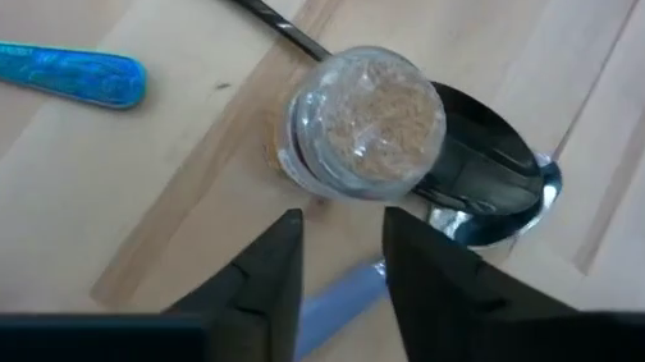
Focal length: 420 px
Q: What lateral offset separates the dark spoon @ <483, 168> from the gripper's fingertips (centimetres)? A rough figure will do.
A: Compared with the fingertips, the dark spoon @ <483, 168> sits off to the side by 5cm right.
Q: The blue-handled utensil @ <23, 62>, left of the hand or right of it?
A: Measured against the claw, the blue-handled utensil @ <23, 62> lies left.
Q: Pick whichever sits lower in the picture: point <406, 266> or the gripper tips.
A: Point <406, 266> is lower in the picture.
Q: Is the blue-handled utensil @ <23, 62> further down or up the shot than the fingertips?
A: The blue-handled utensil @ <23, 62> is further up in the shot.
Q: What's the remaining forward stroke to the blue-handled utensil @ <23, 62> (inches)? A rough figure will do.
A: In the gripper's forward direction, the gap from the tips to the blue-handled utensil @ <23, 62> measures 1in.
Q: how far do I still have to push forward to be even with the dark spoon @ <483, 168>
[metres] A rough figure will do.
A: Measured along the approach axis, the fingertips are short of the dark spoon @ <483, 168> by 0.04m.
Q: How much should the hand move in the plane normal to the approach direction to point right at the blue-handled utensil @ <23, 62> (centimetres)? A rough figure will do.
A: To center the blue-handled utensil @ <23, 62> on the tool axis, the gripper moves 9cm left and 4cm up.
